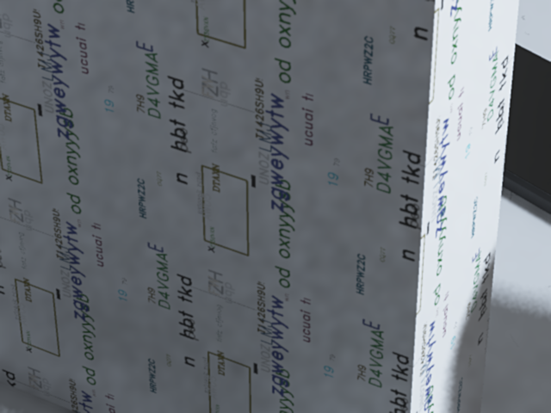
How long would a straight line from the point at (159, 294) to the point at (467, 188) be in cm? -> 9.9 centimetres.
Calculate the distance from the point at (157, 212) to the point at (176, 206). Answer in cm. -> 0.8 centimetres.
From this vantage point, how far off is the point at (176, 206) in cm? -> 51.3 centimetres.
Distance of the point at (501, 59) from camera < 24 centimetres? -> No.
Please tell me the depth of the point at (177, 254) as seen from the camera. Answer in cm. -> 52.4 centimetres.
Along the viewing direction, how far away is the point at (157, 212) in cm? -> 51.8 centimetres.
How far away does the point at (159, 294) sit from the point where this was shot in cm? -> 53.8 centimetres.
